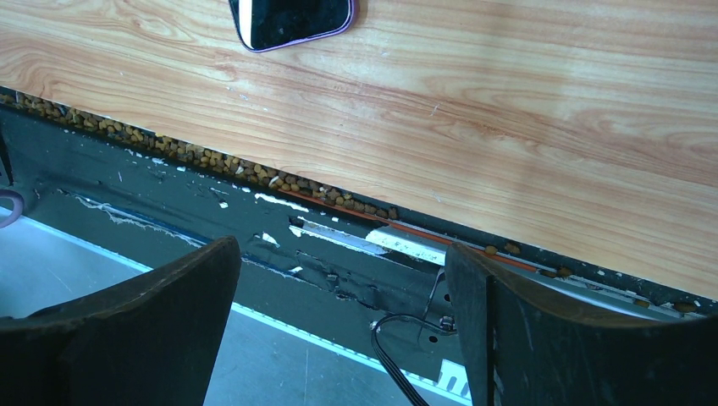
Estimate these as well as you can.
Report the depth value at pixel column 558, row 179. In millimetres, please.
It's roughly 188 mm from the lens.
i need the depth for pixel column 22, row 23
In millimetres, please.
269 mm, roughly.
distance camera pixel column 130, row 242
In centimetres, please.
Roughly 33.6 cm.
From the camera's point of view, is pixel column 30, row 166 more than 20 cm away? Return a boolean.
True
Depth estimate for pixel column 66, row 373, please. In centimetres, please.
6.2 cm from the camera.
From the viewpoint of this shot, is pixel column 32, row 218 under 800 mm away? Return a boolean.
True
